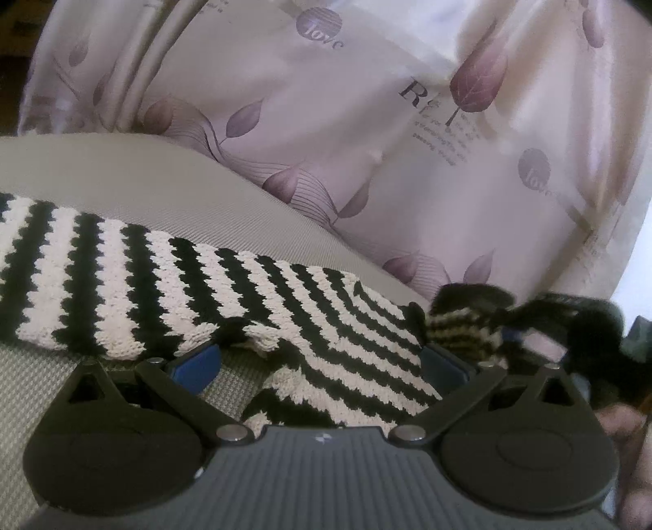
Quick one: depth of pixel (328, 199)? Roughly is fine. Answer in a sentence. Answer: The depth of pixel (328, 199) is 50cm.
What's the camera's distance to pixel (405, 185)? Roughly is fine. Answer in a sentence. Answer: From the viewpoint of this photo, pixel (405, 185) is 46cm away.
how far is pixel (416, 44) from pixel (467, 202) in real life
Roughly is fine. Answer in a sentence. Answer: The vector from pixel (467, 202) to pixel (416, 44) has a length of 29cm.
